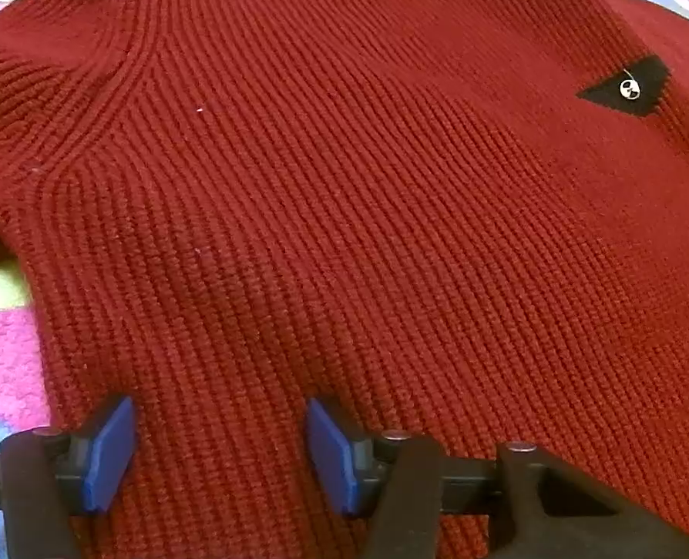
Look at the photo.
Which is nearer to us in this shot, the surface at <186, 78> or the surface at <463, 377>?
the surface at <463, 377>
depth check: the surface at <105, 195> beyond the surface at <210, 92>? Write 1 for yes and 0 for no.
0
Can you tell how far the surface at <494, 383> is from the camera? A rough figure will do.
roughly 18 centimetres
